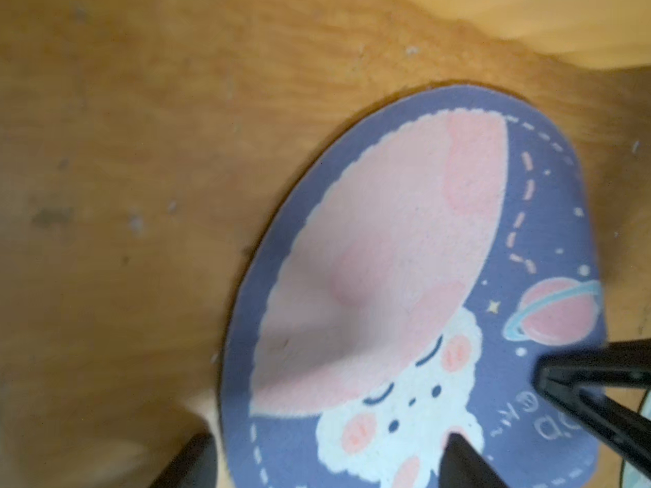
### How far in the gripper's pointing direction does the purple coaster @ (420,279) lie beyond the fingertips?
3.6 centimeters

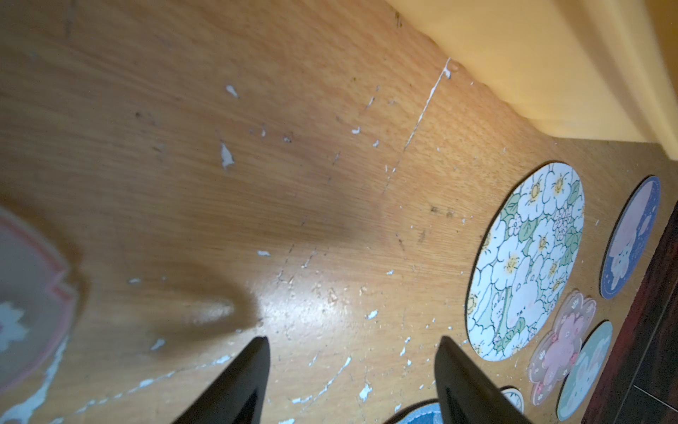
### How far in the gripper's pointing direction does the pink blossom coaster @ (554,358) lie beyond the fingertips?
13.5 centimeters

